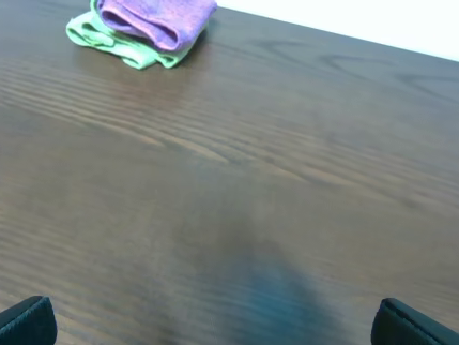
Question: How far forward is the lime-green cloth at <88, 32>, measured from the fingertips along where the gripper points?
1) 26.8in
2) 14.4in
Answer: 2

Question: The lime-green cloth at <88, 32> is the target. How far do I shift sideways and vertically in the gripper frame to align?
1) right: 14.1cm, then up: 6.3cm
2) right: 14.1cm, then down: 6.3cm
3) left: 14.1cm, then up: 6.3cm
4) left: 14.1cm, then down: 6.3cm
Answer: 3

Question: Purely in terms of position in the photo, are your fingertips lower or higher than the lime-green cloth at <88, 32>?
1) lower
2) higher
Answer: 1

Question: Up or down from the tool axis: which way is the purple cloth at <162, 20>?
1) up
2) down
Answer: 1

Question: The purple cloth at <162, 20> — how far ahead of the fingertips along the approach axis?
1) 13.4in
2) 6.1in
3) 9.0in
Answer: 1

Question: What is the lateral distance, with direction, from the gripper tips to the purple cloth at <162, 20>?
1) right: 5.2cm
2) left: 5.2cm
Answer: 2

